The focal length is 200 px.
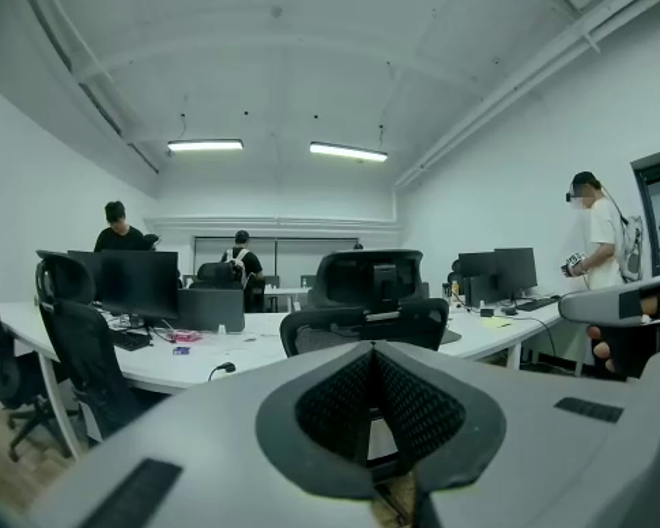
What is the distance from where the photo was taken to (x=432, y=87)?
1.937 meters

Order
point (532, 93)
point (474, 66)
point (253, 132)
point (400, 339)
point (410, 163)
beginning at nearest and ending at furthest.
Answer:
point (400, 339) < point (532, 93) < point (474, 66) < point (253, 132) < point (410, 163)

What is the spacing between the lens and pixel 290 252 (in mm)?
4560

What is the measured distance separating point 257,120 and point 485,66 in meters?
3.402

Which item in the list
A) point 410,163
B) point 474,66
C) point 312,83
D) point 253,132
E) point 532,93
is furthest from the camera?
point 410,163

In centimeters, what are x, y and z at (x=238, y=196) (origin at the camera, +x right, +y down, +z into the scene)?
(-188.7, -132.1, 399.9)

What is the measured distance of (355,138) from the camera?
331.2 cm

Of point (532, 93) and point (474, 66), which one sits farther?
point (474, 66)

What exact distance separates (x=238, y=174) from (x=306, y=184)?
56.80 inches

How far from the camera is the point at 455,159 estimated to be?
266.2 cm

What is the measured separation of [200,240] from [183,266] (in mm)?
666

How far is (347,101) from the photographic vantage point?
2.475m

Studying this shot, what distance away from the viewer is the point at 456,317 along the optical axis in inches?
46.98

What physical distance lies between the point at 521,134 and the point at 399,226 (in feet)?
9.972

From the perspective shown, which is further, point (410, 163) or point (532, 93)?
point (410, 163)

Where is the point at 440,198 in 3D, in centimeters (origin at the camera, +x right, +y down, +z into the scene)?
(190.6, -114.8, 312.3)

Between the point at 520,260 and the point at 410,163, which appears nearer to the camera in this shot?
the point at 520,260

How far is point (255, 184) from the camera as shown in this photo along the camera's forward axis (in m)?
4.013

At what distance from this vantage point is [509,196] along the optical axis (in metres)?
1.790

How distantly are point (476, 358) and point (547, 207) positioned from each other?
194.8 centimetres

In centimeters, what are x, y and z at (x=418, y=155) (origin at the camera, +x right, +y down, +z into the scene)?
(171.1, -216.5, 348.3)

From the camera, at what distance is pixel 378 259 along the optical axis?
50.5 cm

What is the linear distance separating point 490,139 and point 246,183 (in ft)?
14.377
